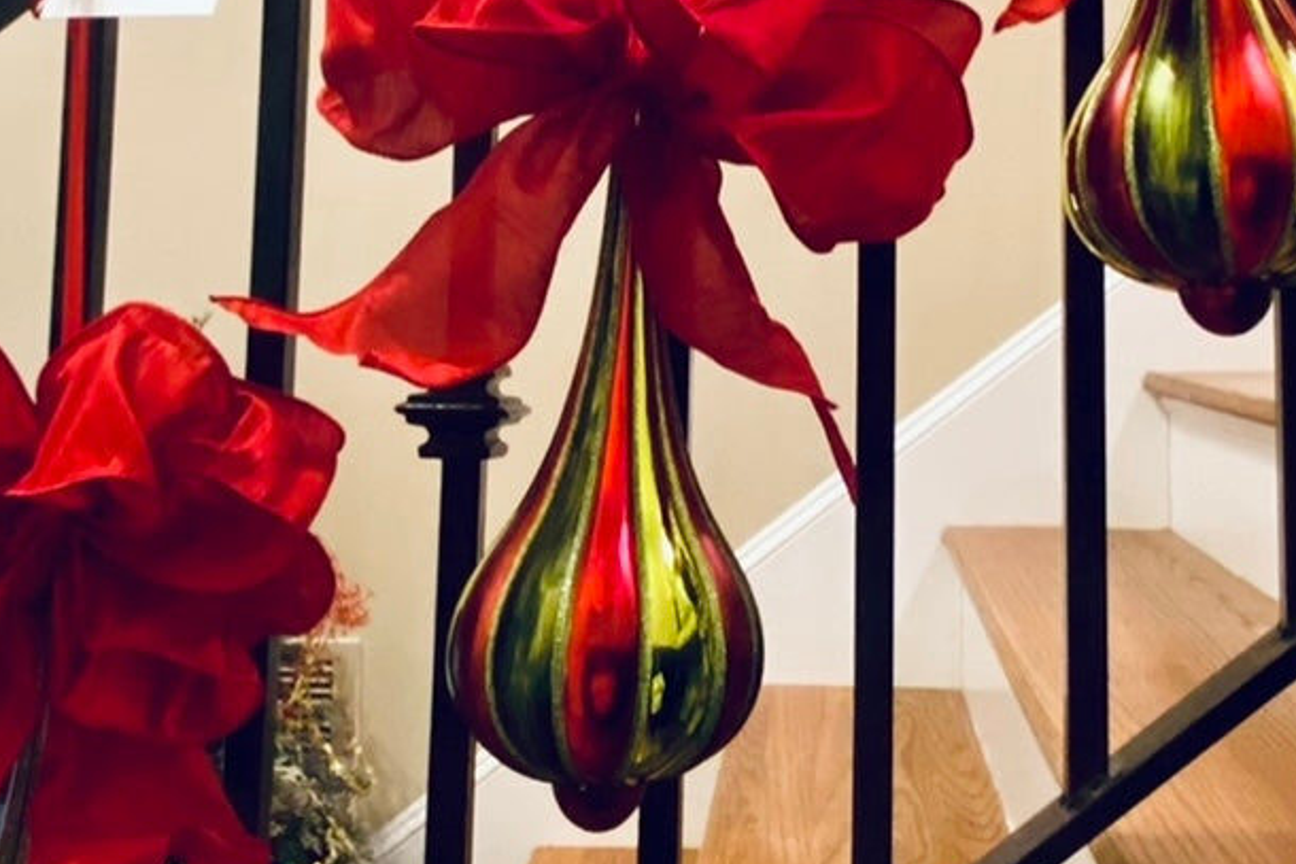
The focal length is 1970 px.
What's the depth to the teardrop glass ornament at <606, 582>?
83.7 cm
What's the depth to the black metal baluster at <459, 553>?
101.8 cm
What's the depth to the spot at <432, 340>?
85.3 cm
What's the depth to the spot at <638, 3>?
83.3 cm
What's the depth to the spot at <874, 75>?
86.5 cm
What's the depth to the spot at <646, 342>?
88.8 cm
